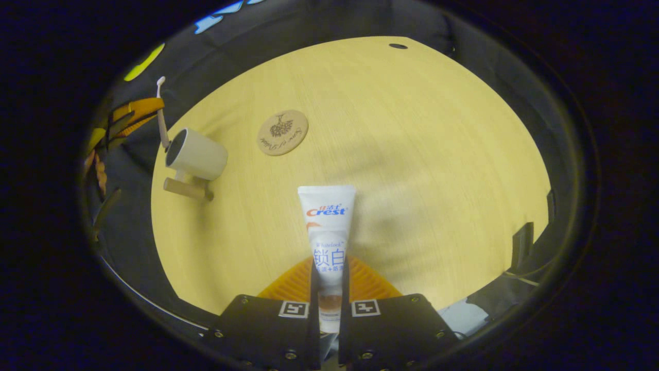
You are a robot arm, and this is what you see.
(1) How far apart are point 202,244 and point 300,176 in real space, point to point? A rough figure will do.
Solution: A straight line from point 202,244 to point 300,176 would be 10 inches long.
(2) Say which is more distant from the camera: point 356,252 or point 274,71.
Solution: As for point 356,252 and point 274,71, the farther away is point 274,71.
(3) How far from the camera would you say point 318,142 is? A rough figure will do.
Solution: From the lens, point 318,142 is about 9 inches away.
